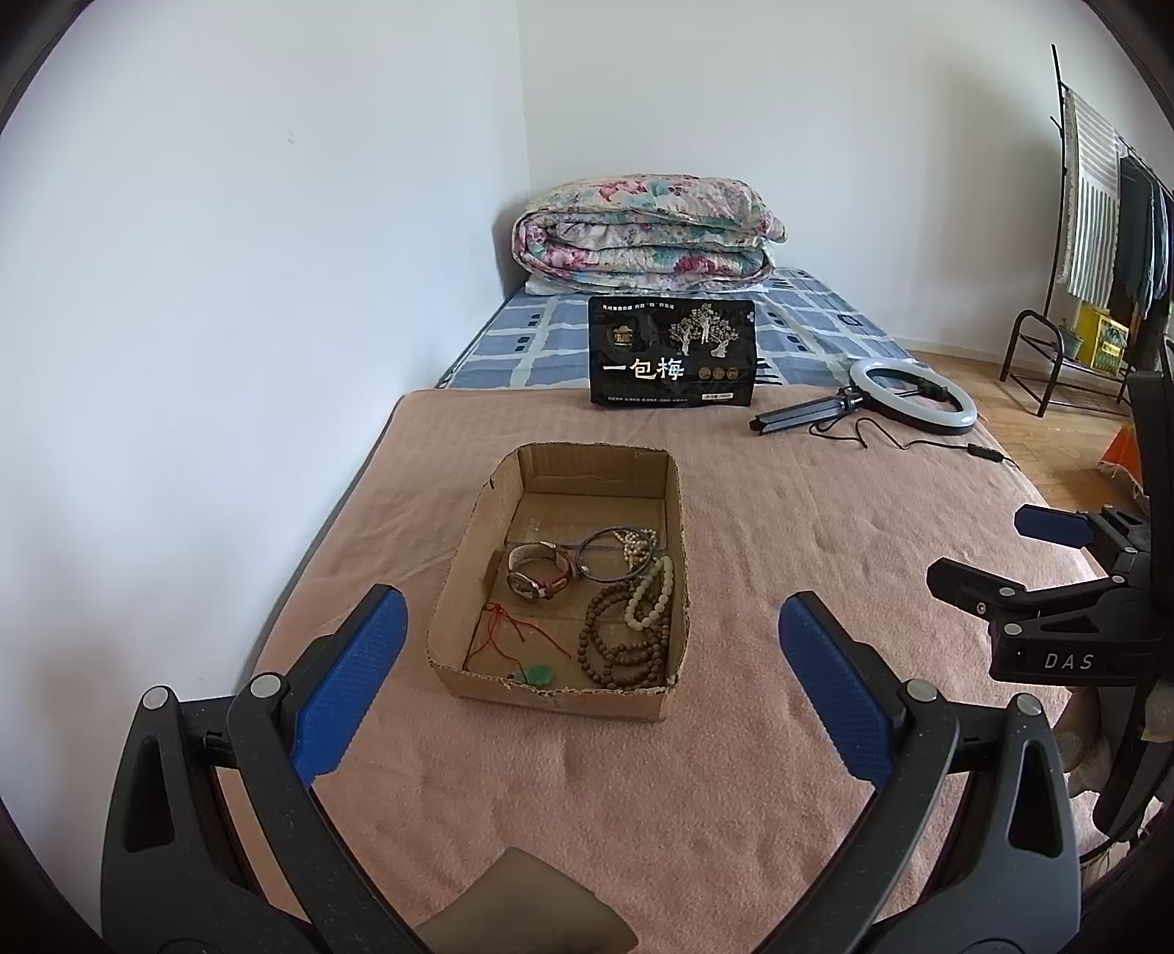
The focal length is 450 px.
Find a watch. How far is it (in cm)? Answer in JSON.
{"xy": [540, 571], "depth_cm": 40.3}
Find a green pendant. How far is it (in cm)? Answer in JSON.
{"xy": [540, 674], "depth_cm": 31.2}
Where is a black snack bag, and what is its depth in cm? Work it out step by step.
Position in the image: (672, 353)
Endpoints: (672, 297), (672, 407)
Apparent size = 407 - 297 = 110 px
True size ~ 15.2 cm
Distance = focal length * true size / apparent size = 450 * 15.2 / 110 = 62.2 cm
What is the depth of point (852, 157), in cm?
121.1
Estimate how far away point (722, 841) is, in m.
0.204
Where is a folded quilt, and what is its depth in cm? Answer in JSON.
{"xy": [646, 232], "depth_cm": 108.7}
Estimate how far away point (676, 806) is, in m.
0.230
